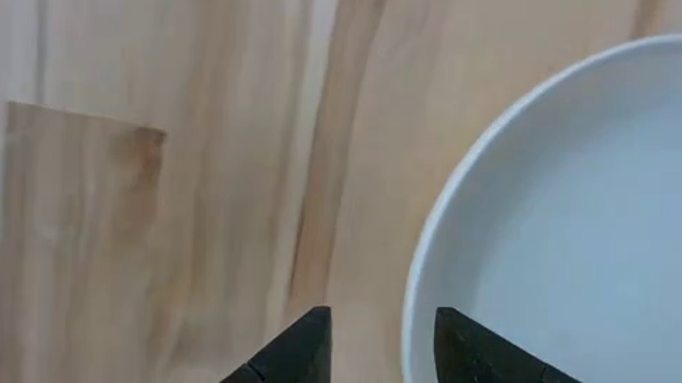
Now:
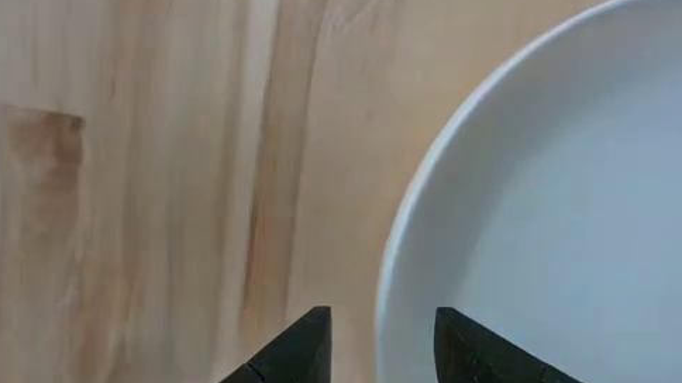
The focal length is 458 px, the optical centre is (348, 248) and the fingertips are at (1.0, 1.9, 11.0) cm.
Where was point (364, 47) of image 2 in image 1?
[406, 73]
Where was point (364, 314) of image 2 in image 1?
[393, 306]
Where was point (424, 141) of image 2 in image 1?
[455, 156]
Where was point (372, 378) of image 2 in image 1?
[398, 365]
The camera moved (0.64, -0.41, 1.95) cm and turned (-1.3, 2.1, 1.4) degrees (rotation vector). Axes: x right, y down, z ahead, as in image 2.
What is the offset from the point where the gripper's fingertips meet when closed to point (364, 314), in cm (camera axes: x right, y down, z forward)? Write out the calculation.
Same point in image 1: (393, 306)
Lens distortion: small
Without the rotation = (393, 306) rotated by (1.3, -2.1, -1.4) degrees = (377, 294)
Shift in y = 294 - 314 = -20 px
Pixels from centre = 294 - 248 = 46 px
Depth = (focal length * move down - pixels from centre * move ahead) / shift = (458 * (-0.41) - 46 * 1.95) / (-20) = (-187.78 - 89.7) / (-20) = -277.48 / (-20) = 13.9 cm
Right of the camera = (x - centre x) * depth / focal length = (364 - 348) * 13.9 / 458 = 0.5 cm
Down from the camera = (y - centre y) * depth / focal length = (314 - 248) * 13.9 / 458 = 2.0 cm
Offset = (right, down, depth) - fingertips = (0.5, 2.0, 13.9) - (1.0, 1.9, 11.0) = (-0.5, 0.1, 2.9) cm
Between the fingers? no
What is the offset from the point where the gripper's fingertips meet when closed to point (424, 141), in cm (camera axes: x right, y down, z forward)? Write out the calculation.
Same point in image 1: (455, 156)
Lens distortion: small, but the point shifts too little to triangulate reliably
Depth: about 13.8 cm
Right of the camera = (x - centre x) * depth / focal length = (424 - 348) * 13.8 / 458 = 2.3 cm
Down from the camera = (y - centre y) * depth / focal length = (141 - 248) * 13.8 / 458 = -3.2 cm
Offset = (right, down, depth) - fingertips = (2.3, -3.2, 13.8) - (1.0, 1.9, 11.0) = (1.3, -5.1, 2.8) cm
Between the fingers? no
